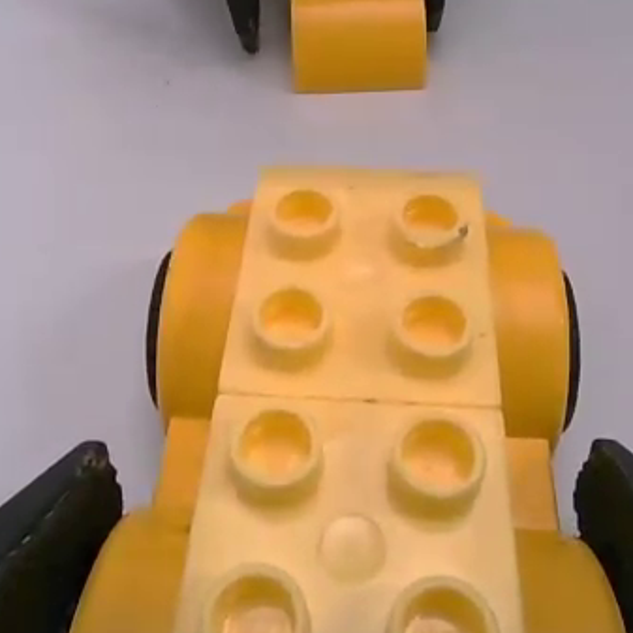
To bring the fingertips to the car at <359, 299>, the gripper must move 3 millimetres right, 25 millimetres up and 5 millimetres forward.
